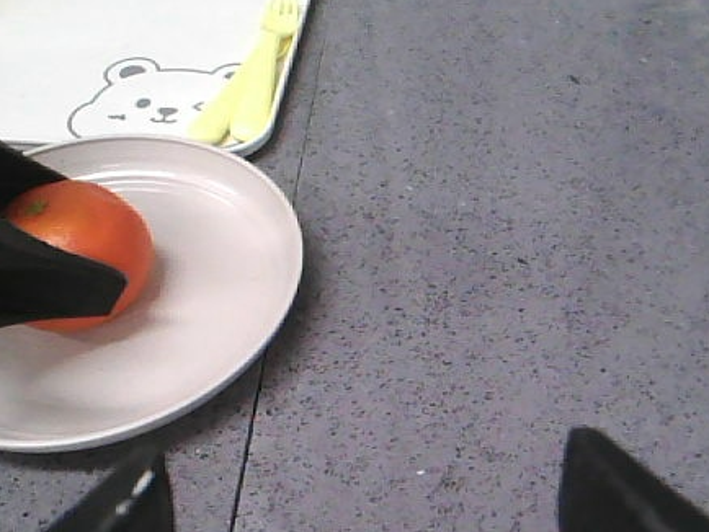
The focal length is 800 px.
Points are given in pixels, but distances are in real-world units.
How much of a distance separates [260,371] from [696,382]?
194 millimetres

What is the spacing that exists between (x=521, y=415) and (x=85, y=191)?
0.221 meters

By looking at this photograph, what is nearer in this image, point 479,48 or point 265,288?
point 265,288

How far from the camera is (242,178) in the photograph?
429 millimetres

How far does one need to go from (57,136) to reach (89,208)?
0.497 ft

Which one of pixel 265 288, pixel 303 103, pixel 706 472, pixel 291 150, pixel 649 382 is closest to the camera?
pixel 706 472

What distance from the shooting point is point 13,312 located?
1.084 ft

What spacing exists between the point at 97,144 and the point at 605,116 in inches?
11.98

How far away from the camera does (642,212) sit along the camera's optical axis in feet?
1.433

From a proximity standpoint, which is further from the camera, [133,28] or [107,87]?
[133,28]

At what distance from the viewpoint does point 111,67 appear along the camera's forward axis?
543mm

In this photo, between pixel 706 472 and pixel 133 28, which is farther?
pixel 133 28

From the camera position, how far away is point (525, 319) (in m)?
0.384

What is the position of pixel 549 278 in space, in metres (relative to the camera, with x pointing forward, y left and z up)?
(0.403, -0.098, -0.006)

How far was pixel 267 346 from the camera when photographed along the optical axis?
0.344 metres

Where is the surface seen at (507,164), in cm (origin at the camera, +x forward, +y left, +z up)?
(47.0, -8.9, 6.0)

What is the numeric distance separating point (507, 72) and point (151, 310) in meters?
0.291

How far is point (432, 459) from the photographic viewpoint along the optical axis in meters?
0.330

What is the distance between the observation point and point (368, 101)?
518mm

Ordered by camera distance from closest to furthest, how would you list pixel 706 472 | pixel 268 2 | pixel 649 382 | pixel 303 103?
1. pixel 706 472
2. pixel 649 382
3. pixel 303 103
4. pixel 268 2

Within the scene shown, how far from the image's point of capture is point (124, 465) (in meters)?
0.105

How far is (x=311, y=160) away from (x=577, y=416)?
0.221m

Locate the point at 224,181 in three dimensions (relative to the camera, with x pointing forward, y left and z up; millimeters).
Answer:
(437, 70, 46)
